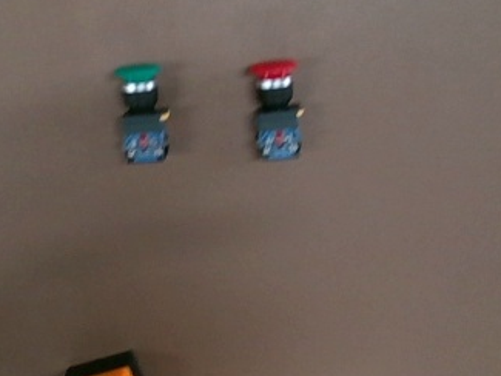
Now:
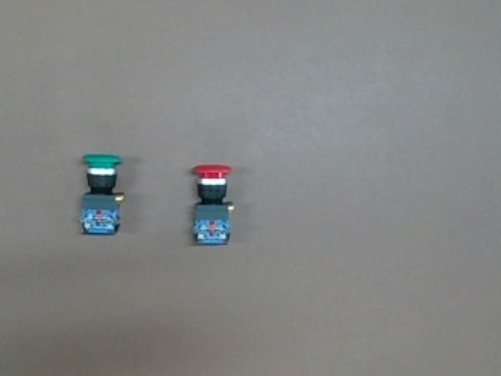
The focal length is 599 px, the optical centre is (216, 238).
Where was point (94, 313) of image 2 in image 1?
[153, 248]
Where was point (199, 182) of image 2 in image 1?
[259, 85]
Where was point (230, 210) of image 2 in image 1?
[299, 115]
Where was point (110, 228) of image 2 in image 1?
[158, 154]
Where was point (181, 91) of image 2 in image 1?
out of view
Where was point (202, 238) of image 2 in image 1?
[269, 153]
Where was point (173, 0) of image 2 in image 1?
out of view
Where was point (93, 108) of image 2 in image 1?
[117, 7]
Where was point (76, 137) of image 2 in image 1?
[102, 47]
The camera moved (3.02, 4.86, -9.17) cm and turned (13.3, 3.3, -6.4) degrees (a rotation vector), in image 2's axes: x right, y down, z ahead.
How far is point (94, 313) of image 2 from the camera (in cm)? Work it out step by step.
In image 1: (153, 248)
Lens distortion: small
Without the rotation = (153, 248) rotated by (-13.3, -3.3, 6.4) degrees = (107, 381)
Parallax in y = 381 − 313 = 68 px
Pixels from centre = 381 − 238 = 143 px
Depth = (focal length × move down − pixels from centre × move ahead) ÷ parallax = (599 × 4.86 − 143 × (-9.17)) ÷ 68 = (2911.14 − (-1311.31)) ÷ 68 = 4222.45 ÷ 68 = 62.1 cm
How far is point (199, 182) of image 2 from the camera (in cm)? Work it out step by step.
In image 1: (259, 85)
Lens distortion: small
Without the rotation = (259, 85) rotated by (-13.3, -3.3, 6.4) degrees = (232, 231)
Parallax in y = 231 − 182 = 49 px
Pixels from centre = 231 − 238 = -7 px
Depth = (focal length × move down − pixels from centre × move ahead) ÷ parallax = (599 × 4.86 − (-7) × (-9.17)) ÷ 49 = (2911.14 − 64.19) ÷ 49 = 2846.95 ÷ 49 = 58.1 cm
